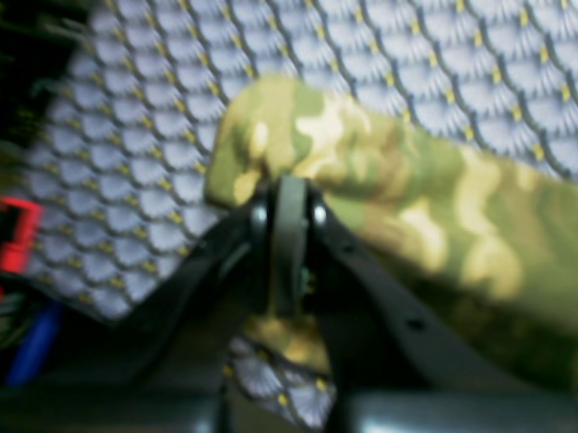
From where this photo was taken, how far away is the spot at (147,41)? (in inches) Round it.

About 10 inches

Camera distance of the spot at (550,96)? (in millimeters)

About 200 millimeters

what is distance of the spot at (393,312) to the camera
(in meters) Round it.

About 0.07 meters

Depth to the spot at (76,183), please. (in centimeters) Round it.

About 25 centimeters

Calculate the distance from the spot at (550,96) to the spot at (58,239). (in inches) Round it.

About 14 inches

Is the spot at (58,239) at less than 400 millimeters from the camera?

Yes

